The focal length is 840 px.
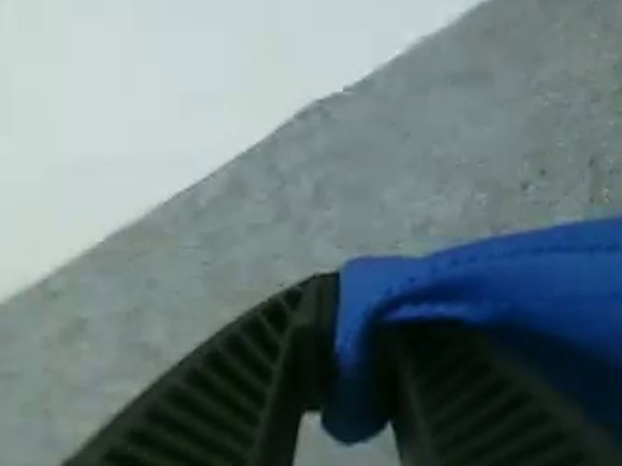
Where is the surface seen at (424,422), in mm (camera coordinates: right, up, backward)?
(14, -22, -102)

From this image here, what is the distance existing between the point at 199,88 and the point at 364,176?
0.12 meters

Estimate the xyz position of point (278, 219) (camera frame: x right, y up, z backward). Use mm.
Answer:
(-18, 7, -475)

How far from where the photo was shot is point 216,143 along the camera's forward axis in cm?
52.6

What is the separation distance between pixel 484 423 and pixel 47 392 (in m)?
0.46

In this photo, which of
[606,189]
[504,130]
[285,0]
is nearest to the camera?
[606,189]

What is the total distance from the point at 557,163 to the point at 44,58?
0.28m

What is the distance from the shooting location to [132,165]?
53.2cm

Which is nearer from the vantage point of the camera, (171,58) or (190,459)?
(190,459)

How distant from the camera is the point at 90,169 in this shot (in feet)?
1.74

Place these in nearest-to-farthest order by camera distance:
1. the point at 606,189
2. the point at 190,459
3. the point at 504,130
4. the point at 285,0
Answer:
1. the point at 190,459
2. the point at 606,189
3. the point at 504,130
4. the point at 285,0

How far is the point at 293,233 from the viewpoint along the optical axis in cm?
46.1

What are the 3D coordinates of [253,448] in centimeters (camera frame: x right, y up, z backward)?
(-0.6, -2.4, -9.8)

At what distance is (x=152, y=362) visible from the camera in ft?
1.56

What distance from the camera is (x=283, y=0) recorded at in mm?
455

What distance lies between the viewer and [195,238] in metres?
0.51

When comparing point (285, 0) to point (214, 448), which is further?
point (285, 0)

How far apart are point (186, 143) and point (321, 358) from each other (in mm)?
414

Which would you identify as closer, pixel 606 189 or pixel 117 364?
pixel 606 189

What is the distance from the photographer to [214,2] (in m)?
0.45

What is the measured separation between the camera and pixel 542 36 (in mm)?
428

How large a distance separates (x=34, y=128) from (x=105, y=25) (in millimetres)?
84

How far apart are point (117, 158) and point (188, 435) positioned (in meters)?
0.44
